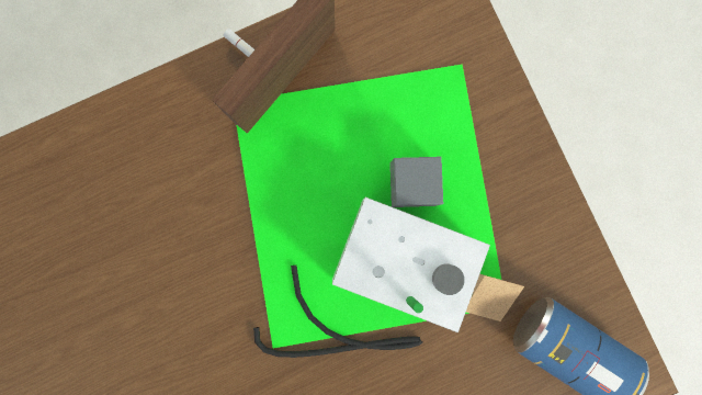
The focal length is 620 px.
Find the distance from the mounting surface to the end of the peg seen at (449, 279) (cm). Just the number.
1.5
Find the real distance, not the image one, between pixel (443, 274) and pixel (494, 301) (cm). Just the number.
9.4
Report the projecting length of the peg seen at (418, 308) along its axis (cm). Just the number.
5.9
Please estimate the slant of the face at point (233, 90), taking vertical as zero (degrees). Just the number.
90
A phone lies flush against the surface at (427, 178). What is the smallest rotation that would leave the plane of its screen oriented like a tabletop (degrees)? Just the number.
0
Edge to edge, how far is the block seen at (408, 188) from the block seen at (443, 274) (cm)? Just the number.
0.4
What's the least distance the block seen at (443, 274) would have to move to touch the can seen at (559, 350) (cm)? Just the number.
6.9
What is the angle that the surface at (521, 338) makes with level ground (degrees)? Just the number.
89
